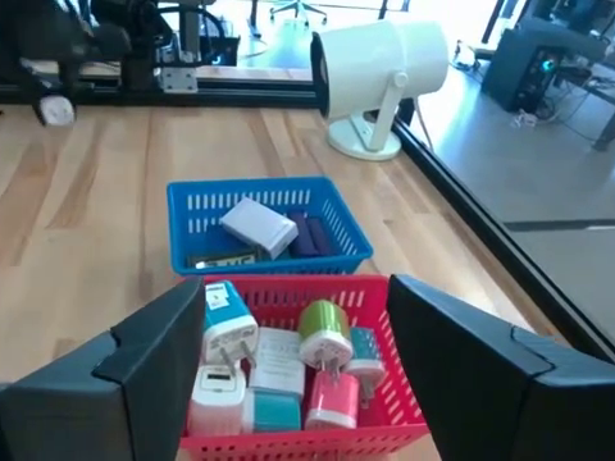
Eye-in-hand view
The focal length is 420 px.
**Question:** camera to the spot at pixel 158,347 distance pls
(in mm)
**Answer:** Maybe 70mm.

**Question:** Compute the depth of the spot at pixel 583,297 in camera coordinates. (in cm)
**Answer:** Approximately 176.1cm.

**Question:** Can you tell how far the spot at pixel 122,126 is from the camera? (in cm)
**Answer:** I'd say 54.7cm.

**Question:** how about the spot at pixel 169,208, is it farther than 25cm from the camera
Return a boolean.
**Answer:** True

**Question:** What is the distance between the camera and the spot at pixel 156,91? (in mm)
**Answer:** The spot at pixel 156,91 sits about 603mm away.

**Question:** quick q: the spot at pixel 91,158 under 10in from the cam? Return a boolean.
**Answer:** False

